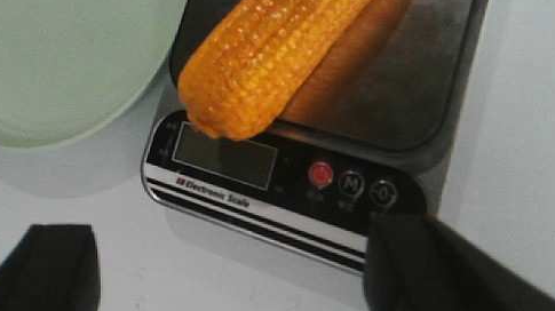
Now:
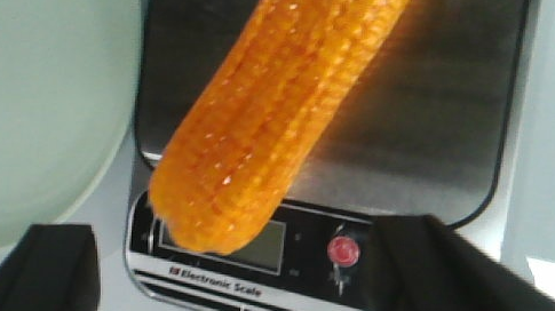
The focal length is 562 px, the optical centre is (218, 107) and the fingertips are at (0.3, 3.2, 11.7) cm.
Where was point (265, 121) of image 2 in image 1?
[276, 29]
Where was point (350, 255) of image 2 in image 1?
[326, 176]
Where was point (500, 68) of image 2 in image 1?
[455, 32]
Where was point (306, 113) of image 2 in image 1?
[307, 27]
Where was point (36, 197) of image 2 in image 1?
[73, 118]
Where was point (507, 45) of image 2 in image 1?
[461, 16]
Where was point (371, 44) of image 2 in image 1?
out of view
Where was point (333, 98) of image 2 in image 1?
[328, 22]
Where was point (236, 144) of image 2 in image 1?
[252, 44]
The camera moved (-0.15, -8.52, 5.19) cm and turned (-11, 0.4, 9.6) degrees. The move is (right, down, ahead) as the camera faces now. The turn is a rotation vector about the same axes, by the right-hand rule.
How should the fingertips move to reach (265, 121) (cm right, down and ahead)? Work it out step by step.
In image 1: (276, 29)
Lens distortion: small
Without the rotation = (276, 29) rotated by (11, -0.4, -9.6) degrees = (251, -94)
Shift in y = -94 - 121 = -215 px
Pixels from centre = -94 - 107 = -201 px
Depth = (focal length * move down - pixels from centre * move ahead) / shift = (562 * (-8.52) - (-201) * 5.19) / (-215) = (-4788.24 - (-1043.19)) / (-215) = -3745.05 / (-215) = 17.4 cm
Right of the camera = (x - centre x) * depth / focal length = (265 - 218) * 17.4 / 562 = 1.5 cm
Down from the camera = (y - centre y) * depth / focal length = (121 - 107) * 17.4 / 562 = 0.4 cm
Offset = (right, down, depth) - fingertips = (1.5, 0.4, 17.4) - (0.3, 3.2, 11.7) = (1.2, -2.8, 5.7) cm
Between the fingers? no
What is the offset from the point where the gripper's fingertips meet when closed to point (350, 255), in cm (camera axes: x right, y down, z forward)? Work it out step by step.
In image 1: (326, 176)
Lens distortion: small
Without the rotation = (326, 176) rotated by (11, -0.4, -9.6) degrees = (323, 50)
Shift in y = 50 - 255 = -205 px
Pixels from centre = 50 - 107 = -57 px
Depth = (focal length * move down - pixels from centre * move ahead) / shift = (562 * (-8.52) - (-57) * 5.19) / (-205) = (-4788.24 - (-295.83)) / (-205) = -4492.41 / (-205) = 21.9 cm
Right of the camera = (x - centre x) * depth / focal length = (350 - 218) * 21.9 / 562 = 5.1 cm
Down from the camera = (y - centre y) * depth / focal length = (255 - 107) * 21.9 / 562 = 5.8 cm
Offset = (right, down, depth) - fingertips = (5.1, 5.8, 21.9) - (0.3, 3.2, 11.7) = (4.8, 2.6, 10.2) cm
Between the fingers? no
